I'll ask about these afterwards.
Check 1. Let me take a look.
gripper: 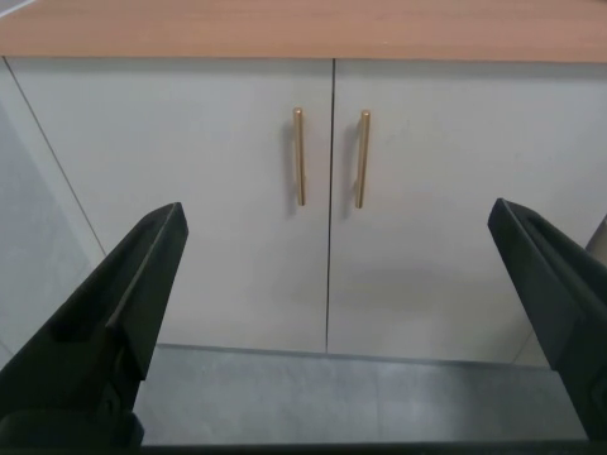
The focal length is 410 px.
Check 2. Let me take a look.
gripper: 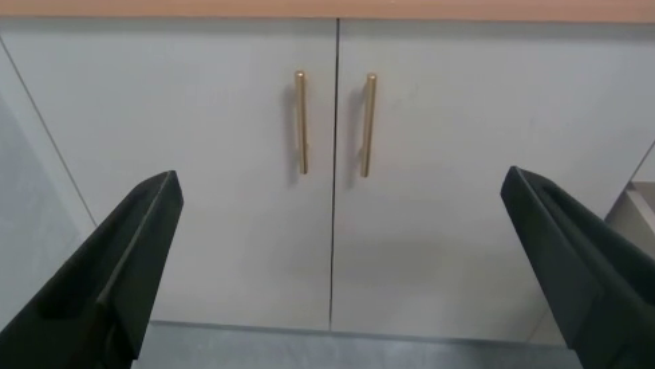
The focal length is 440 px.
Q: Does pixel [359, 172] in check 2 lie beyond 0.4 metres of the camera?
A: yes
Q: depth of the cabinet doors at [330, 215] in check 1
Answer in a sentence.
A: The depth is 0.653 metres.
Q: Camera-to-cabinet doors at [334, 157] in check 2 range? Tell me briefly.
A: 0.621 metres or so.
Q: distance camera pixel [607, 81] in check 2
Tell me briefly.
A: Close to 0.528 metres.
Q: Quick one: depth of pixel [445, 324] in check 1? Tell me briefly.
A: Looks like 0.846 metres.
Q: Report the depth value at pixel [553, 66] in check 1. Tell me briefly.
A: Maybe 0.460 metres.
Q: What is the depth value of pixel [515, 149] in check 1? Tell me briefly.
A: Somewhere near 0.546 metres.
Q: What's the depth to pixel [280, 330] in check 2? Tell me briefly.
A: About 1.054 metres from the camera.
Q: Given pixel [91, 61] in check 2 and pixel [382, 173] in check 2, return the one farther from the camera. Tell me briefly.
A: Farther: pixel [382, 173] in check 2
